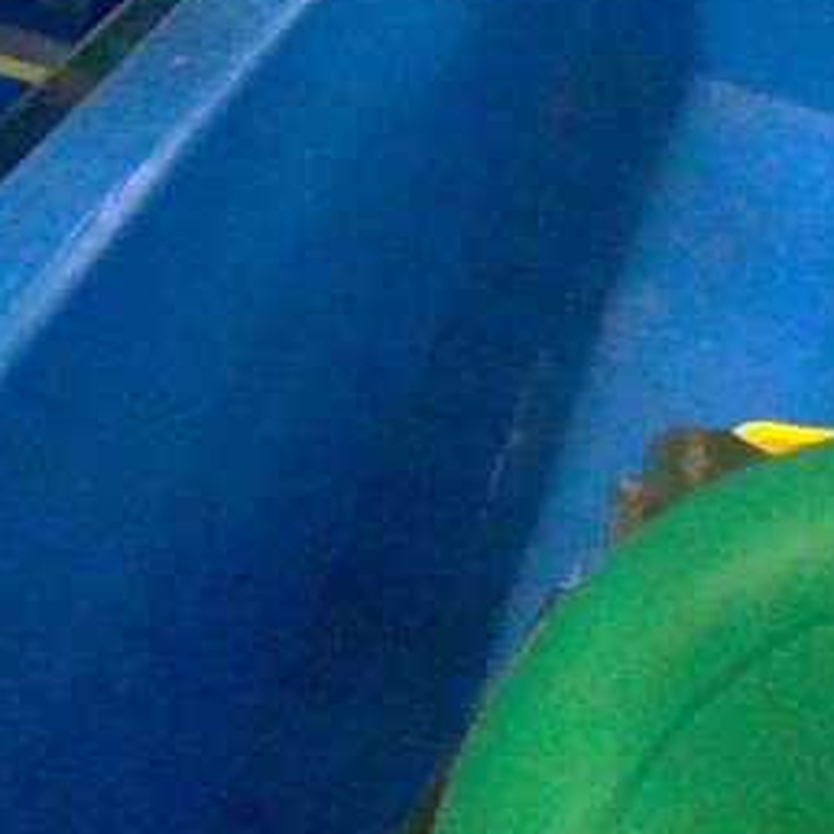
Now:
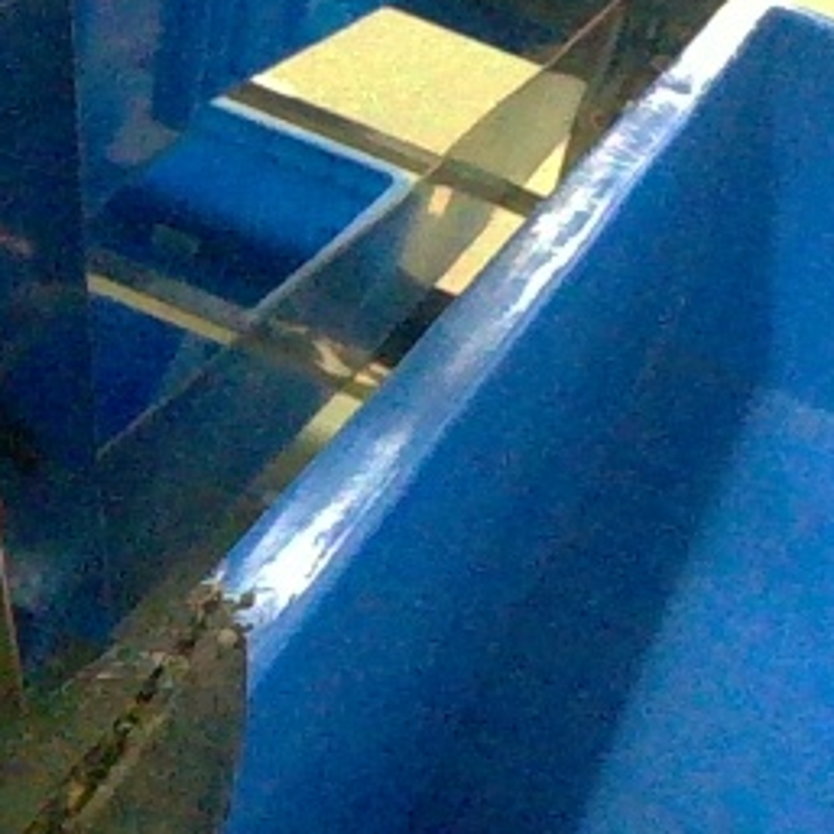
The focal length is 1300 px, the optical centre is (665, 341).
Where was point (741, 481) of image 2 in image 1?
[677, 182]
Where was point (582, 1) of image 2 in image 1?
out of view
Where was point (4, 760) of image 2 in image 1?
on the gripper
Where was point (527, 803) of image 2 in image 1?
[456, 559]
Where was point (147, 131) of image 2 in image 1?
out of view
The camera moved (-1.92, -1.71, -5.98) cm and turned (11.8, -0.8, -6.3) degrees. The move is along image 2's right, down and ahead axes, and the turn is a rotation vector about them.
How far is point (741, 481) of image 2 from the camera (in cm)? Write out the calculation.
In image 1: (677, 182)
Lens distortion: small
Without the rotation = (677, 182) rotated by (-11.8, 0.8, 6.3) degrees = (698, 454)
Shift in x = 698 − 741 = -43 px
Pixels from centre = 698 − 665 = 33 px
Depth = (focal length × move right − pixels from centre × move ahead) / shift = (1300 × (-1.92) − 33 × (-5.98)) / (-43) = (-2496 − (-197.34)) / (-43) = -2298.66 / (-43) = 53.5 cm
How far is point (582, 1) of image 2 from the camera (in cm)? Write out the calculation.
In image 1: out of view, so can't triangulate
Depth by eye ≈ 101.1 cm
